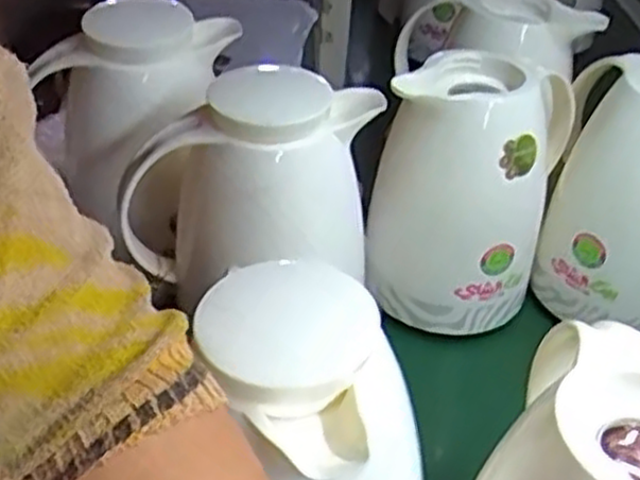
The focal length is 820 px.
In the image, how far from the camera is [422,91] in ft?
2.162

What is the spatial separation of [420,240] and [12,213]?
52.4cm

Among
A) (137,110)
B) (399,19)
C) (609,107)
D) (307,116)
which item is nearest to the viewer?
(307,116)

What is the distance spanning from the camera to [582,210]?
1046 mm

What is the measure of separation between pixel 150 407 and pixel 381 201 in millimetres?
512

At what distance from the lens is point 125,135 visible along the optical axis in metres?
0.682

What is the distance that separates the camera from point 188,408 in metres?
0.271

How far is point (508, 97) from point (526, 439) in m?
0.306

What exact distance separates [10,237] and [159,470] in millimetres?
84

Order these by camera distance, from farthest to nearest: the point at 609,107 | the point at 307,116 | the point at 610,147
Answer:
the point at 610,147, the point at 609,107, the point at 307,116

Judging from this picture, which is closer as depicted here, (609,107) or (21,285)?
(21,285)

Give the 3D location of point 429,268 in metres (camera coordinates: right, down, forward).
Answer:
(0.097, 0.025, 0.729)

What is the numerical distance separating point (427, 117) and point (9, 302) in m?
0.460

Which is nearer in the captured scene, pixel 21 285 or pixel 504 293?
pixel 21 285

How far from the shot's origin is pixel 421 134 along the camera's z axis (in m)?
0.668

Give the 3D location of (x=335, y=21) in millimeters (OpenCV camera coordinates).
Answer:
(16, -219, 821)

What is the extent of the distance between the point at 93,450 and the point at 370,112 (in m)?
0.402

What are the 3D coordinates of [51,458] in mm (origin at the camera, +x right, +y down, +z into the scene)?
(-84, 68, 252)

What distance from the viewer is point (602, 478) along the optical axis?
36.4 centimetres

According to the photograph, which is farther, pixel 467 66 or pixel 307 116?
pixel 467 66

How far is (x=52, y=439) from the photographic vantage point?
0.255 m

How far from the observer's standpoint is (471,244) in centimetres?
69.9

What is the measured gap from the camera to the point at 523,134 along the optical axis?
0.648 meters
